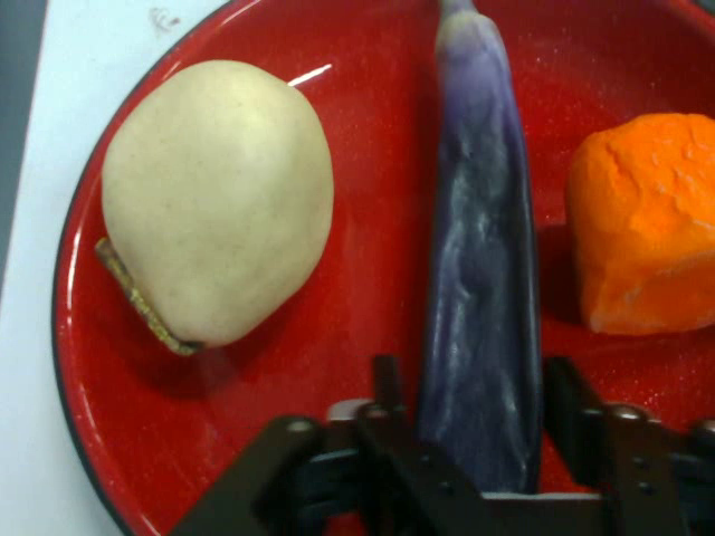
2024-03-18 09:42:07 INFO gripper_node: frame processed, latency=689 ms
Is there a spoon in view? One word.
No
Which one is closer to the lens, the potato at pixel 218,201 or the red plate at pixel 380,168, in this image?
The potato.
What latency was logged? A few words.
689 ms
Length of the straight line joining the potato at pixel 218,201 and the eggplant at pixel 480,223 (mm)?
Approx. 79 millimeters.
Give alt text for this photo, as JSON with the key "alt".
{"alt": "A robot gripper over a red plate holding a long purple eggplant, a pale rounded vegetable and an orange chunk"}
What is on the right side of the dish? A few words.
An orange chunk, like carrot
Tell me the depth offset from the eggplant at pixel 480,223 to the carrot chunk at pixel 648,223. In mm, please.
Approx. -33 millimeters.
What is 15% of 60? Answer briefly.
9
